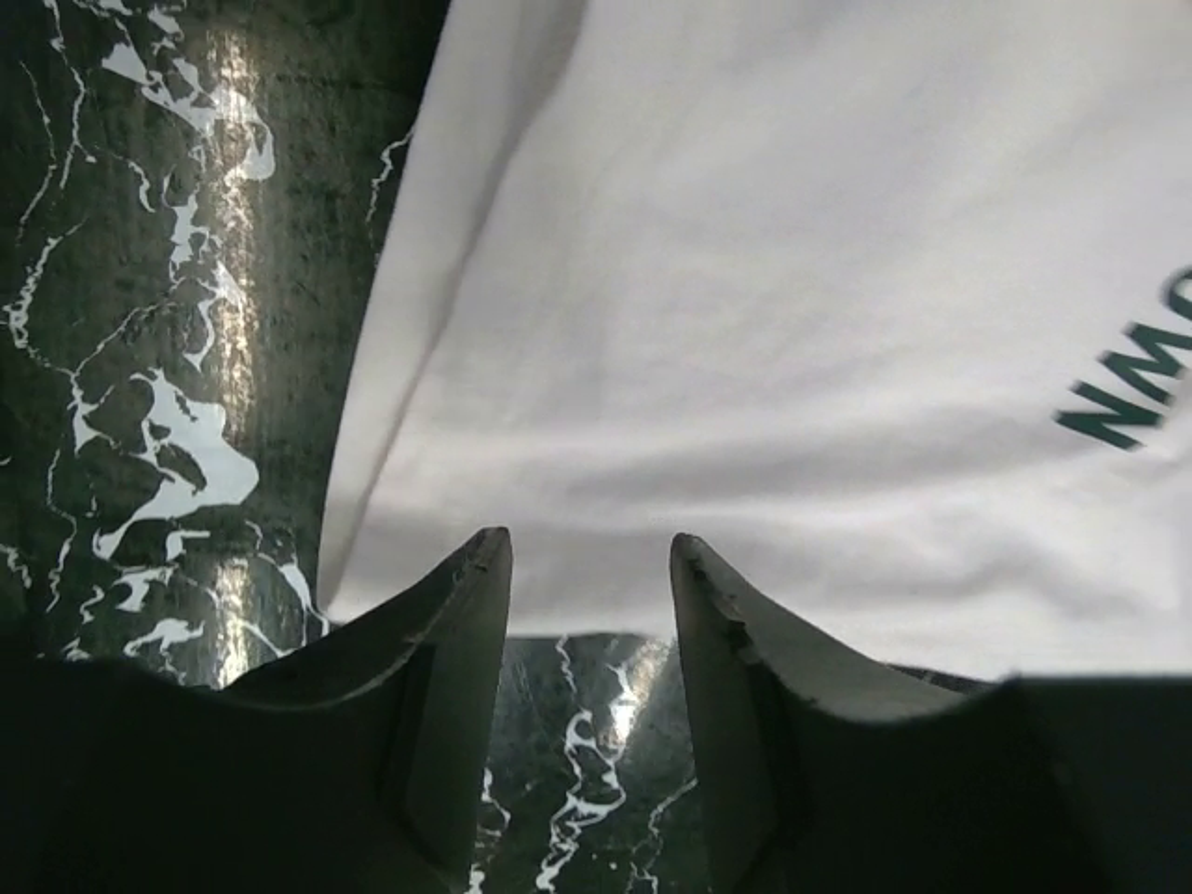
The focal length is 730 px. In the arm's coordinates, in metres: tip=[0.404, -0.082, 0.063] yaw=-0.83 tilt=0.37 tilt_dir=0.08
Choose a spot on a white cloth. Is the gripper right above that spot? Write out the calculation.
White cloth: at (764, 278)
Where the gripper would land: (548, 426)
Error right in the picture ≈ 0.054 m
Error up in the picture ≈ 0.038 m
Picture right, in the arm's axes = (cos(yaw), sin(yaw)) = (cos(-0.83), sin(-0.83)) = (0.675, -0.738)
Picture up, in the arm's axes = (-sin(yaw), cos(yaw)) = (0.738, 0.675)
Move = error right · picture right + error up · picture up = 0.054 · (0.675, -0.738) + 0.038 · (0.738, 0.675) = (0.064, -0.014) m
New position = tip + move = (0.404, -0.082) + (0.064, -0.014) = (0.468, -0.096) m
Distance to move = √(0.064² + (-0.014)²) = 0.066 m
Lined up (within 0.02 m)? 0.066 ≥ 0.02, so no
